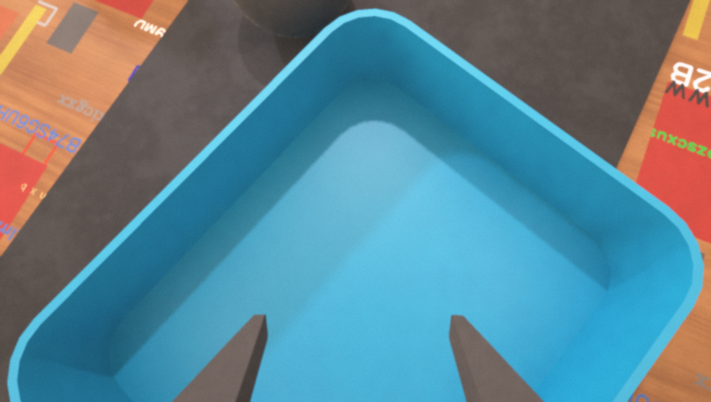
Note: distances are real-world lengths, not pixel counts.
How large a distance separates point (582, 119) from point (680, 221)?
83 mm

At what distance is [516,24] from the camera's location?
0.226 metres

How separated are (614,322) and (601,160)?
0.067 meters

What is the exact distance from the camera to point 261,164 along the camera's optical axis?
0.201 meters

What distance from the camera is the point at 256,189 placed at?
0.681ft

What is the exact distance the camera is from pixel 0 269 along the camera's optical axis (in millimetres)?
207

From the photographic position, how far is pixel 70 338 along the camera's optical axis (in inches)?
6.55

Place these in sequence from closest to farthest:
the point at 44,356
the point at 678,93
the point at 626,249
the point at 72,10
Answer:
the point at 44,356 < the point at 626,249 < the point at 678,93 < the point at 72,10

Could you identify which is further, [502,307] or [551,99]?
[551,99]

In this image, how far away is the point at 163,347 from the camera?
19.1 centimetres

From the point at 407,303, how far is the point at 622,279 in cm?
9.5

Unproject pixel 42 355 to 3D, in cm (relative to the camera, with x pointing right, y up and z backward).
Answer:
(-11.8, -5.8, -15.4)

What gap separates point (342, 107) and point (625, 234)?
144 mm

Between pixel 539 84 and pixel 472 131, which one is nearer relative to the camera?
pixel 472 131

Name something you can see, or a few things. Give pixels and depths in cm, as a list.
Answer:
- bin [376,246]: 19.8 cm

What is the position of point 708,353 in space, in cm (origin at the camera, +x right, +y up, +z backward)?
(16.0, -6.9, -18.5)

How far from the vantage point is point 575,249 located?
0.194m

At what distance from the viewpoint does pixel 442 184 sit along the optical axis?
0.669 ft
